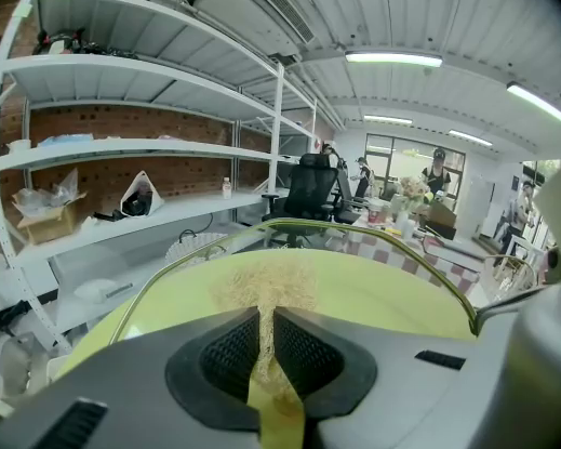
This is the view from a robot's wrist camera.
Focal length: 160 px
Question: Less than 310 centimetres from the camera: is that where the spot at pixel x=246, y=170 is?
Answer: Yes

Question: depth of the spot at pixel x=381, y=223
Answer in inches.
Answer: Around 37.2 inches

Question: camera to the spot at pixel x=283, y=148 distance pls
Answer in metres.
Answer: Around 2.648 metres

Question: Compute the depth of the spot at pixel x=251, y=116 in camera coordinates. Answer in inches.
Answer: Around 61.4 inches

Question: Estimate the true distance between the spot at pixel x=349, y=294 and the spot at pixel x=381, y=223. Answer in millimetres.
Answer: Around 903 millimetres

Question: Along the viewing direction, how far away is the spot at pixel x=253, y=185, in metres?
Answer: Around 2.460 metres

